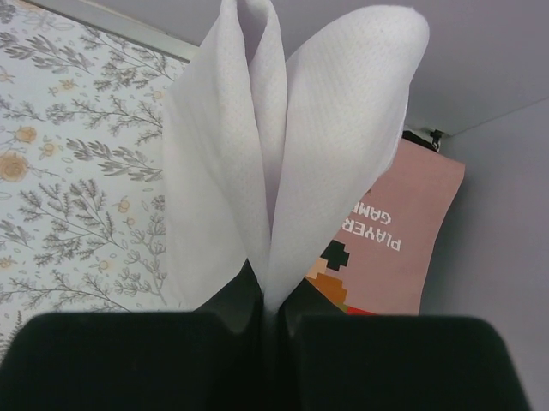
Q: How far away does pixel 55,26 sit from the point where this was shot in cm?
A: 37.3 cm.
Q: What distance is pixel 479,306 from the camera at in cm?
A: 34.1 cm.
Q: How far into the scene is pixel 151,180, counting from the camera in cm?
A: 38.3 cm.
